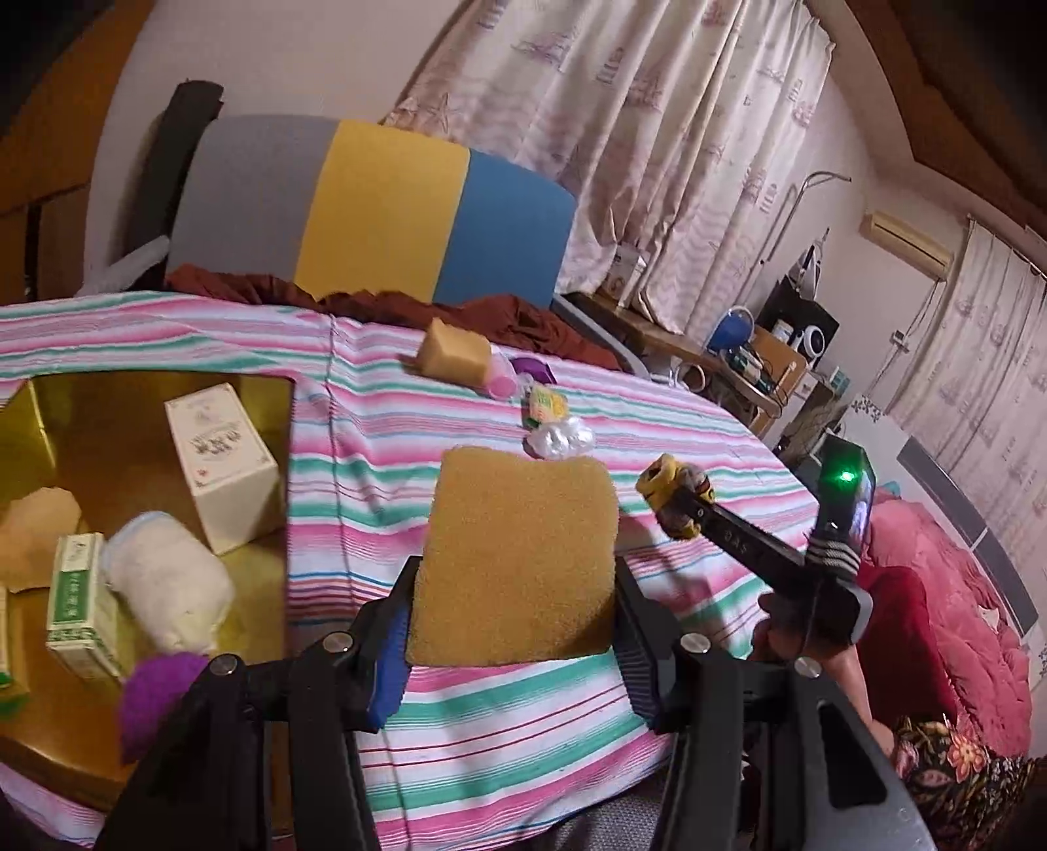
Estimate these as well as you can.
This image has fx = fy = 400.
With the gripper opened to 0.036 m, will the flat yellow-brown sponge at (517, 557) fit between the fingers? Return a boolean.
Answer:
false
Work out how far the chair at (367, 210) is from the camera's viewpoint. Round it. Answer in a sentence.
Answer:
The distance from the camera to the chair at (367, 210) is 0.81 m.
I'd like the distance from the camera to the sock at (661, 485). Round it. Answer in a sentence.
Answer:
In this image, the depth of the sock at (661, 485) is roughly 0.33 m.
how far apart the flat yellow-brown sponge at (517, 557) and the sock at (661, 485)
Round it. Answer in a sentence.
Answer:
Measured in 3D, the distance from the flat yellow-brown sponge at (517, 557) to the sock at (661, 485) is 0.25 m.
